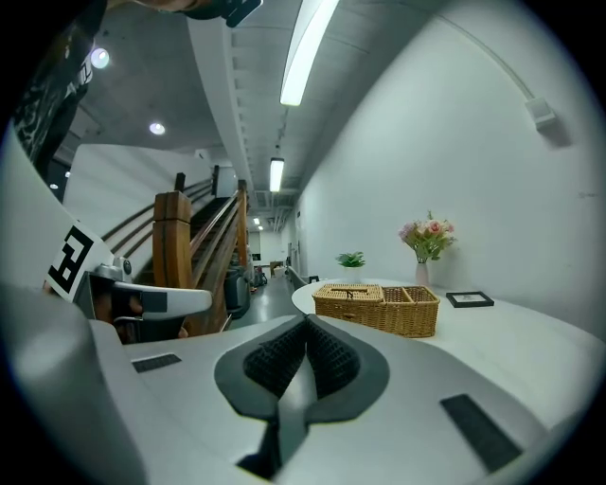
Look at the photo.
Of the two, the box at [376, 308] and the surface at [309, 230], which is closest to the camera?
The box at [376, 308]
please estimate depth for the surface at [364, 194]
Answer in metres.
About 1.094 metres
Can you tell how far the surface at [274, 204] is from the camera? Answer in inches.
About 179.9 inches
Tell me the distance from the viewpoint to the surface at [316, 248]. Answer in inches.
About 95.3 inches
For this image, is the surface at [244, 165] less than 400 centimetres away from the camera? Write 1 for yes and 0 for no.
1
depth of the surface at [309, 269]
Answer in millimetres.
About 2965 millimetres
